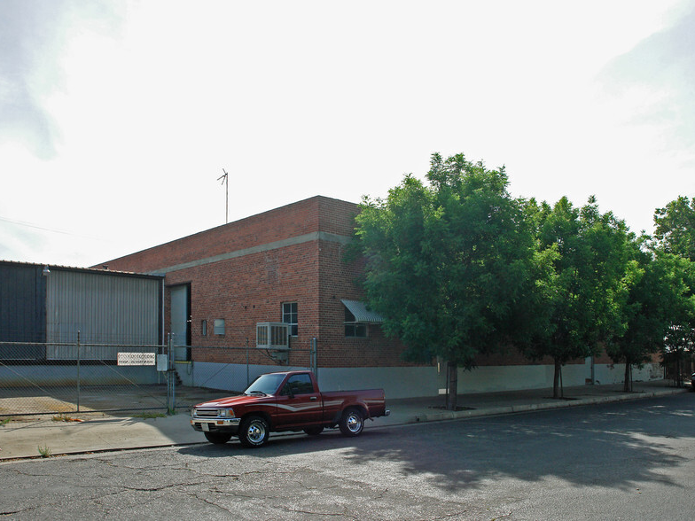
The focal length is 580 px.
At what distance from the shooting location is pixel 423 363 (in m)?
23.5

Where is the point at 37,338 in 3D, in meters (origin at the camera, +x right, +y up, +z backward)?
(-12.91, -3.23, -24.49)

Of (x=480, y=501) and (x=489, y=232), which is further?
(x=489, y=232)

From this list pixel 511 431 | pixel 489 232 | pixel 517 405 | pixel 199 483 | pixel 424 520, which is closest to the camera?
pixel 424 520

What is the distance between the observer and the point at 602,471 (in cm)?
908

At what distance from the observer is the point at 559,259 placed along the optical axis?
22352mm

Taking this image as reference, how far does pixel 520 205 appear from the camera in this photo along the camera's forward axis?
19.1 m

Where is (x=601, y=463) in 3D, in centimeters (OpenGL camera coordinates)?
(429, -344, -976)

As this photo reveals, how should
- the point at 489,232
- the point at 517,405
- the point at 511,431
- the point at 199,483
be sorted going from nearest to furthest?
1. the point at 199,483
2. the point at 511,431
3. the point at 489,232
4. the point at 517,405

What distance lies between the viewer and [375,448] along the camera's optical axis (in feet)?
37.7

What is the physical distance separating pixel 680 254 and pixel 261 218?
109 ft

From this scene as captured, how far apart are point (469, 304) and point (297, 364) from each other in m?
7.05

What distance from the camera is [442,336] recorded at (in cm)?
1762

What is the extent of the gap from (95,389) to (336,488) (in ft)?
64.5

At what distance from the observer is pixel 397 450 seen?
1125 cm

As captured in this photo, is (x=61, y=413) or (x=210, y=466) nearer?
(x=210, y=466)

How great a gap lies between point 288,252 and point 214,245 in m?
6.01

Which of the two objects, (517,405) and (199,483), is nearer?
(199,483)

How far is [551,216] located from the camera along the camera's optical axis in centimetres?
2332

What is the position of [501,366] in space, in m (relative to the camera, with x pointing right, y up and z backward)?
(7.71, -5.31, -29.02)

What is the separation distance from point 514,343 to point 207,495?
15.8 metres

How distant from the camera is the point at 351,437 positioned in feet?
43.9

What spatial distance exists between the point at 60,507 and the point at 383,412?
8261mm
